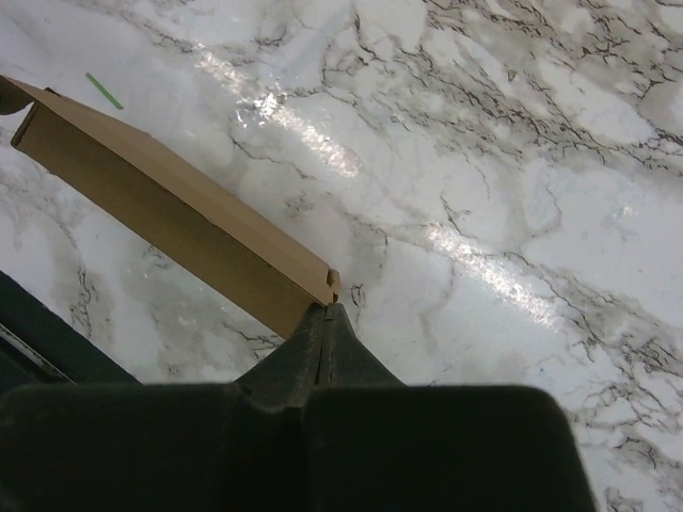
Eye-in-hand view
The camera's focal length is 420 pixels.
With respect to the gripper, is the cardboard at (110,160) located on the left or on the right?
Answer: left
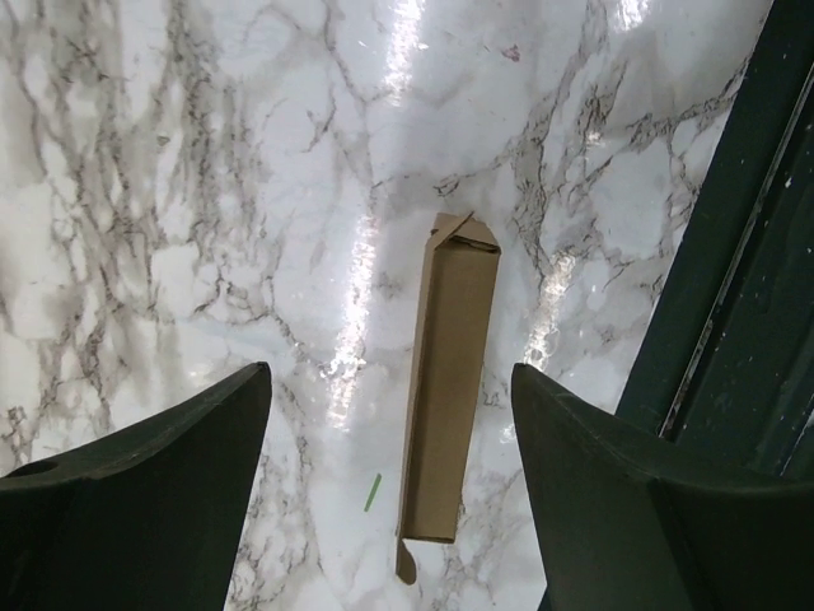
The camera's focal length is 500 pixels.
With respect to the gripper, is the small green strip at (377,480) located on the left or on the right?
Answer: left
